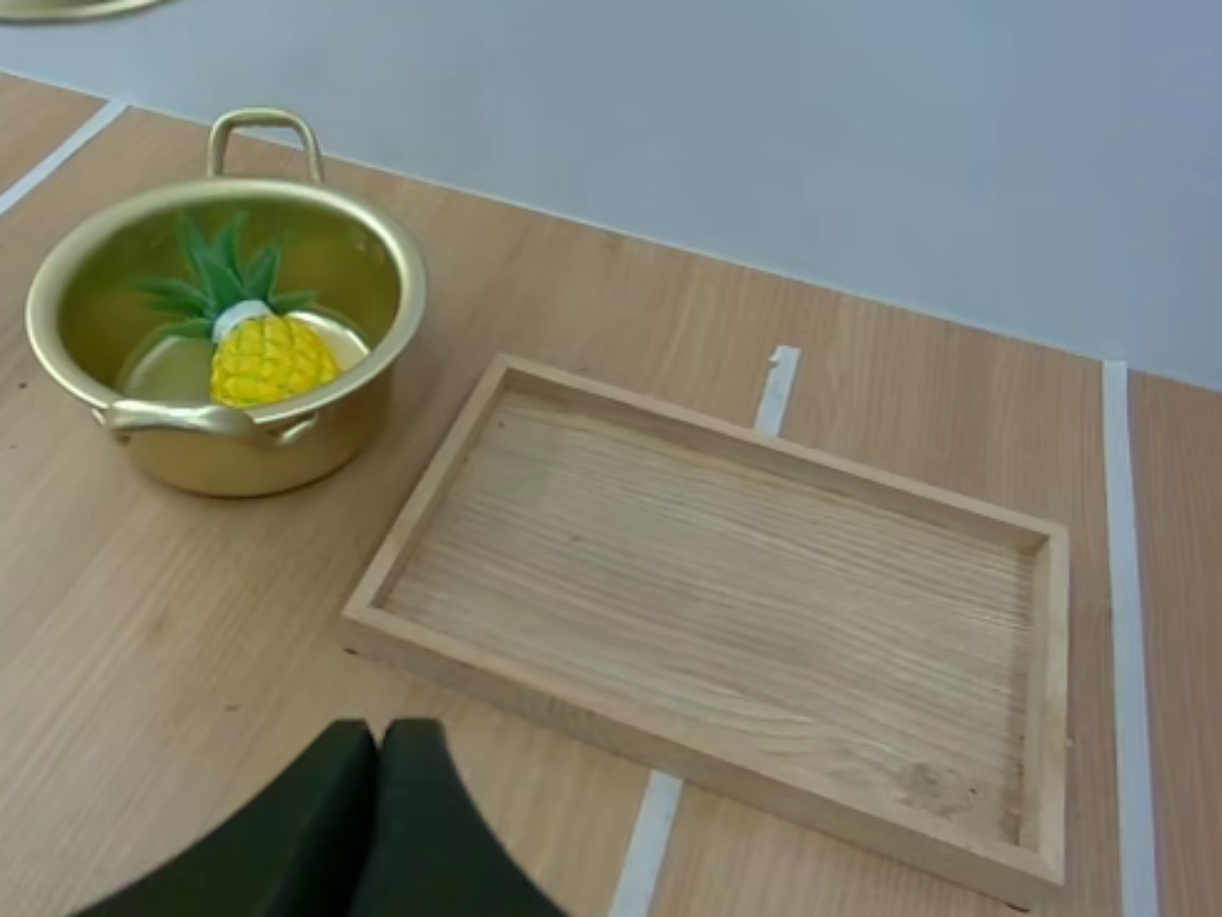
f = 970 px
Estimate the distance between the camera and the yellow pineapple.
Answer: 15.9 inches.
Distance from camera: which is greater, the gold pot at column 349, row 256 or the shallow wooden tray?
Answer: The gold pot.
The shallow wooden tray length?
Answer: 10.2 inches.
